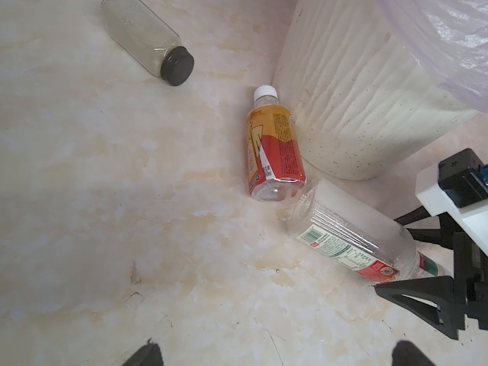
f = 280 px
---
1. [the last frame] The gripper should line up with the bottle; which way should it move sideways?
Left.
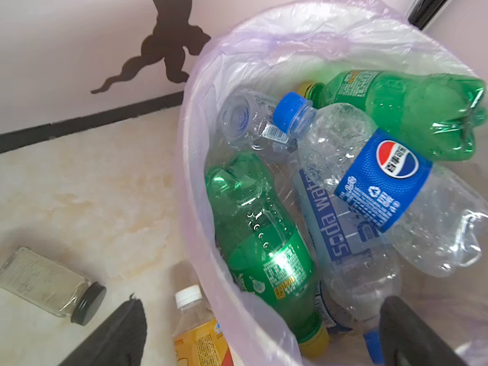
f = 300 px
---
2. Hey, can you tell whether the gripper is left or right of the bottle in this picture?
Left.
